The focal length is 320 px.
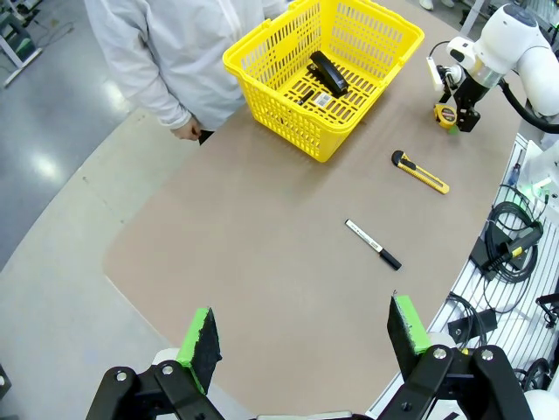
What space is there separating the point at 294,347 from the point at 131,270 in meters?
0.348

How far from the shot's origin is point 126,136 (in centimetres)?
168.9

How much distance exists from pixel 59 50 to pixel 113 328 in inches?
93.61

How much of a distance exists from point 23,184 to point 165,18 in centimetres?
182.1

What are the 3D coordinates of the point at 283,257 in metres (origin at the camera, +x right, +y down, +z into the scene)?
(0.008, 0.080, 0.582)

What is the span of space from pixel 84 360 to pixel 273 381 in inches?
52.46

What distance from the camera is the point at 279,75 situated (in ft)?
2.154

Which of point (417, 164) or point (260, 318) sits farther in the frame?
point (417, 164)

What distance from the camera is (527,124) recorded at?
1.758 m

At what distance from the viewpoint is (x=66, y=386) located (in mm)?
1232

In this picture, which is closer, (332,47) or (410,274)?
(410,274)

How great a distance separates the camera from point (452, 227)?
1.960 feet

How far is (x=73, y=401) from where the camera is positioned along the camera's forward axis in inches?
47.53

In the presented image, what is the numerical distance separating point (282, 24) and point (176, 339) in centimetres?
63.8

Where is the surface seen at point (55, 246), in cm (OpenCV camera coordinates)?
(-126.6, 18.1, 147.4)

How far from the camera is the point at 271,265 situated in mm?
578

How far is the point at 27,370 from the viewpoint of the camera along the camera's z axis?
124.0 centimetres

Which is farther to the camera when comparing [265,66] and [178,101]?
[178,101]

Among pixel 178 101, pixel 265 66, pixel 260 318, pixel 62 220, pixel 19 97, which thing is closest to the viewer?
pixel 260 318

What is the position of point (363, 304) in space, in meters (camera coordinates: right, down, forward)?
(0.156, 0.165, 0.554)

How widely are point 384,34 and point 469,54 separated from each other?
19.3 centimetres

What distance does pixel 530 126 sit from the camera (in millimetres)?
1756

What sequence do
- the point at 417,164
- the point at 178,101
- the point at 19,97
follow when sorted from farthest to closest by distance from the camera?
the point at 19,97 > the point at 178,101 > the point at 417,164
